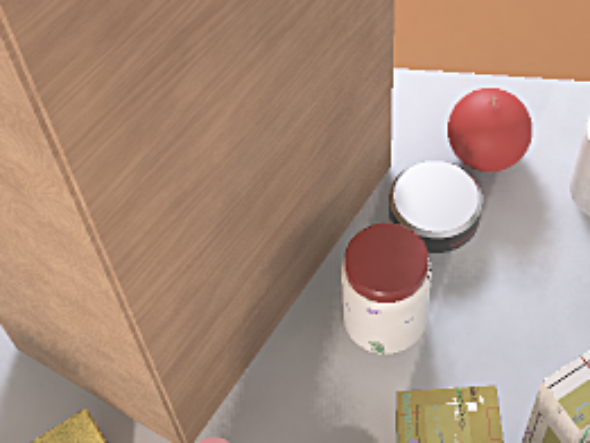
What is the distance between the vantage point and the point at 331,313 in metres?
0.824

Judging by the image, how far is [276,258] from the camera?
74.9cm

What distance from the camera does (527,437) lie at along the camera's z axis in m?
0.682

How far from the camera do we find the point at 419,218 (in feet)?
2.715

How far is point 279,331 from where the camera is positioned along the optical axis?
0.819 metres

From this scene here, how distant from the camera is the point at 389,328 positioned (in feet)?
2.475
